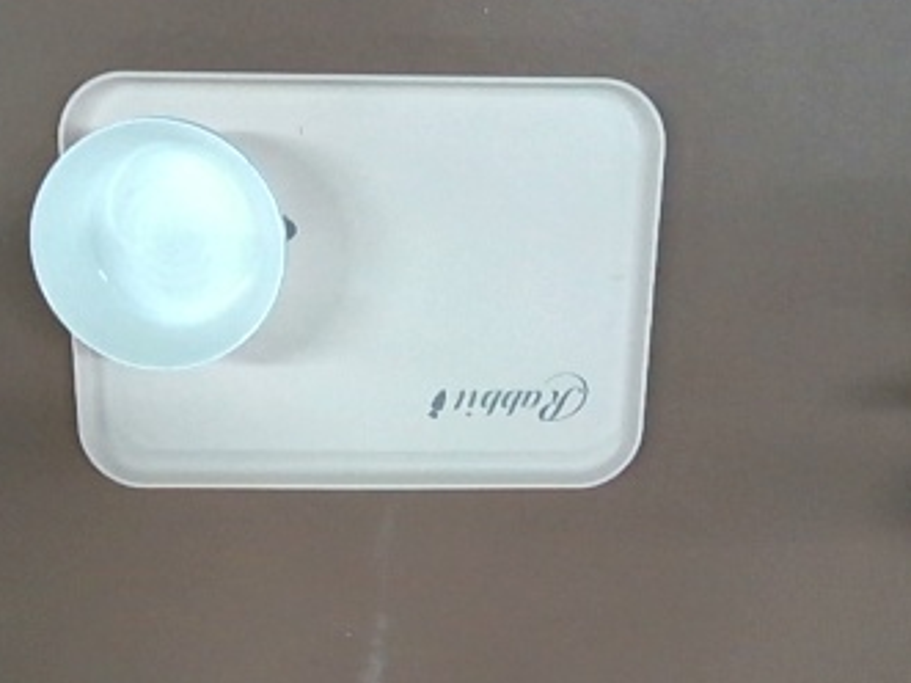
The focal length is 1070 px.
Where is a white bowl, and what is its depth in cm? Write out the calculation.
Location: (152, 224)
Edges: (31, 242), (284, 242)
Size in the image = 284 − 31 = 253 px
True size ≈ 12.0 cm
Depth = focal length × true size ÷ size in the image = 1070 × 12.0 ÷ 253 = 50.8 cm
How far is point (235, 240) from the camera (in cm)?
53.7
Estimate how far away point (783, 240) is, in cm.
56.8
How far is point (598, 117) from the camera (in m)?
0.545
